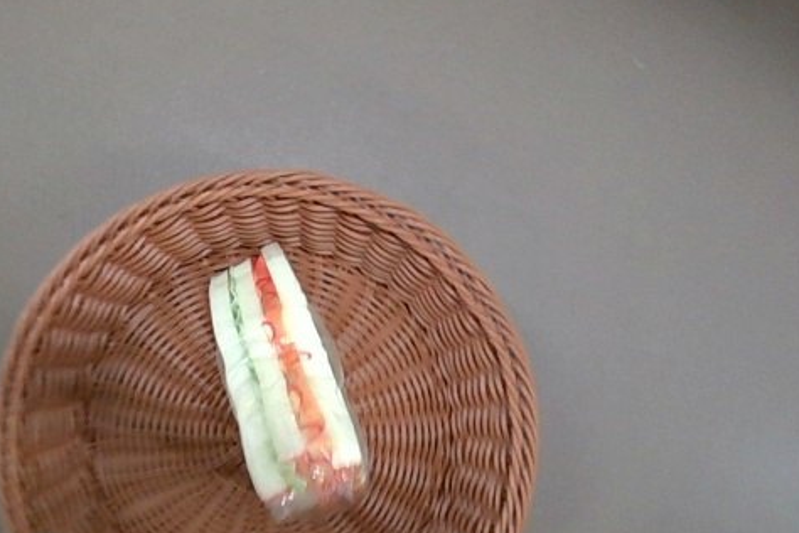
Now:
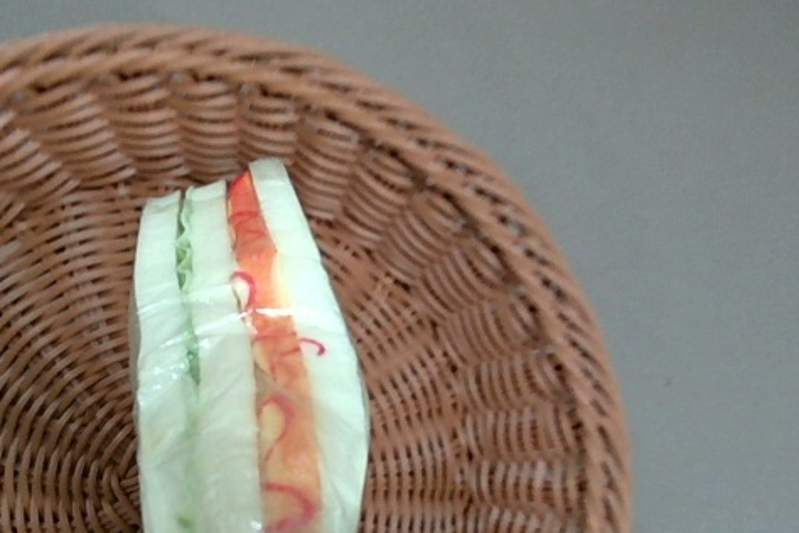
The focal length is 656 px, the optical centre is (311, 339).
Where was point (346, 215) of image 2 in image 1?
[338, 250]
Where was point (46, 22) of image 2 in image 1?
[140, 171]
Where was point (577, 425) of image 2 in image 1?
[494, 349]
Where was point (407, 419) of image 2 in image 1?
[400, 366]
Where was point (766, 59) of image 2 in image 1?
[598, 88]
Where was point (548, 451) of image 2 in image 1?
[485, 368]
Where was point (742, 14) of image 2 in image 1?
[576, 62]
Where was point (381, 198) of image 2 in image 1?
[355, 238]
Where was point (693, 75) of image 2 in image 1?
[550, 109]
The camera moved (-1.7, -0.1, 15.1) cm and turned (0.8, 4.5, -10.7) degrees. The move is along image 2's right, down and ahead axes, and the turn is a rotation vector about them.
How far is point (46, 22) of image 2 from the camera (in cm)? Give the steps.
Same point in image 1: (140, 171)
Lens distortion: small
Corrected for the turn = (140, 171) rotated by (-0.8, -4.5, 10.7) degrees = (119, 143)
Disparity in y = 143 - 22 = 121 px
Pixels from centre = 143 - 339 = -196 px
Depth = (focal length * move down - pixels from centre * move ahead) / disparity = (656 * (-0.1) - (-196) * 15.1) / 121 = (-65.6 - (-2959.6)) / 121 = 2894 / 121 = 23.9 cm
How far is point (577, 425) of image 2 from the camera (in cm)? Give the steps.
Same point in image 1: (494, 349)
Lens distortion: small
Corrected for the turn = (494, 349) rotated by (-0.8, -4.5, 10.7) degrees = (434, 386)
Disparity in x = 434 - 577 = -143 px
Pixels from centre = 434 - 311 = 123 px
Depth = (focal length * move right - pixels from centre * move ahead) / disparity = (656 * (-1.7) - 123 * 15.1) / (-143) = (-1115.2 - 1857.3) / (-143) = -2972.5 / (-143) = 20.8 cm
